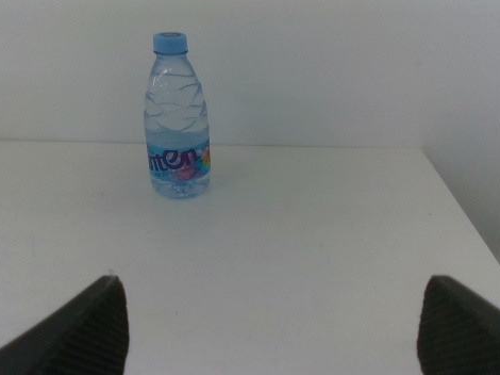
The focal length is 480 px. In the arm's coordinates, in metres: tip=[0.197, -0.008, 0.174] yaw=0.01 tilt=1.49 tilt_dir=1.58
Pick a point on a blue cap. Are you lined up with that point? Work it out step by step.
Blue cap: pixel (169, 41)
Spot straight below the gripper: below the image
Gap right in the image ≈ -0.082 m
Gap up in the image ≈ 0.380 m
Image right, in the arm's axes = (cos(yaw), sin(yaw)) = (cos(0.01), sin(0.01)) = (1.000, 0.010)
Image up, in the arm's axes = (-sin(yaw), cos(yaw)) = (-0.010, 1.000)
Move = gap right × image right + gap up × image up = -0.082 × (1.000, 0.010) + 0.380 × (-0.010, 1.000) = (-0.086, 0.379) m
Goal = tip + move = (0.197, -0.008) + (-0.086, 0.379) = (0.111, 0.371) m
Length of the move = √((-0.086)² + 0.379²) = 0.389 m
Lined up (within 0.02 m)? 0.389 ≥ 0.02, so no
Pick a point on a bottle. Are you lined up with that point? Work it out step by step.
Bottle: pixel (177, 124)
Spot straight below the gripper: below the image
Gap right in the image ≈ -0.078 m
Gap up in the image ≈ 0.368 m
Image right, in the arm's axes = (cos(yaw), sin(yaw)) = (cos(0.01), sin(0.01)) = (1.000, 0.010)
Image up, in the arm's axes = (-sin(yaw), cos(yaw)) = (-0.010, 1.000)
Move = gap right × image right + gap up × image up = -0.078 × (1.000, 0.010) + 0.368 × (-0.010, 1.000) = (-0.082, 0.367) m
Goal = tip + move = (0.197, -0.008) + (-0.082, 0.367) = (0.115, 0.359) m
Length of the move = √((-0.082)² + 0.367²) = 0.376 m
Lined up (within 0.02 m)? 0.376 ≥ 0.02, so no
